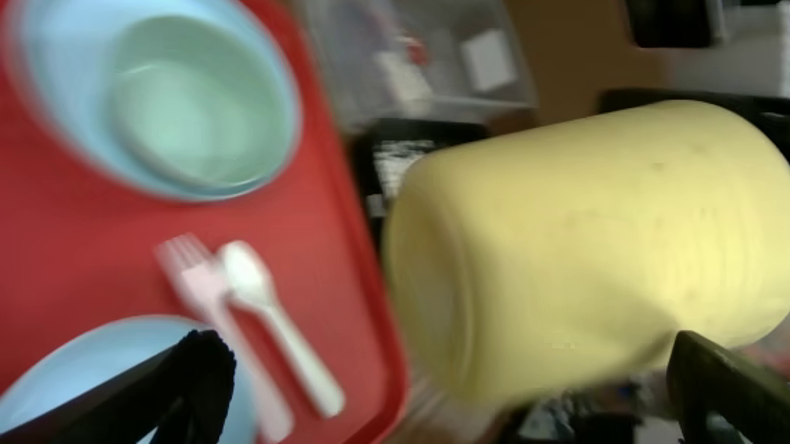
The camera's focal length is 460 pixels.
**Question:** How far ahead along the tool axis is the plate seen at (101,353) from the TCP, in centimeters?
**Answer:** 10.8 centimeters along the approach axis.

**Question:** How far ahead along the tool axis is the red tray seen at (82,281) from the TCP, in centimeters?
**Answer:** 13.6 centimeters along the approach axis.

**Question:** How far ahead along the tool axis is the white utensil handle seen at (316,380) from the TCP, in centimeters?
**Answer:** 17.8 centimeters along the approach axis.

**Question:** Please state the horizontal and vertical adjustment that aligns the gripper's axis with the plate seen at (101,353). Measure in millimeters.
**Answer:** The in-plane displacement from the gripper axis to the plate seen at (101,353) amounts to 186 millimeters left and 112 millimeters down.

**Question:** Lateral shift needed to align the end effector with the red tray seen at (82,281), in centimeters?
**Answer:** 20.8 centimeters left to line up with the red tray seen at (82,281).

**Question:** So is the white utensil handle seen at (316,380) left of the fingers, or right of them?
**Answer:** Left.

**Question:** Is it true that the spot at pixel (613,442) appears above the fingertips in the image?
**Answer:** No.

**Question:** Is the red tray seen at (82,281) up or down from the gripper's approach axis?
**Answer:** To aim directly at the red tray seen at (82,281), the end effector must shift, in its own frame, down.

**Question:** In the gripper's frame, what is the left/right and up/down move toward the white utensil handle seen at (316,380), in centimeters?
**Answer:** The alignment correction needed for the white utensil handle seen at (316,380) in gripper coordinates is 10.2 centimeters left and 21.0 centimeters down.

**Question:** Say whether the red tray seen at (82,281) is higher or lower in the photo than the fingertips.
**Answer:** In the photo, the red tray seen at (82,281) appears higher than the fingertips.

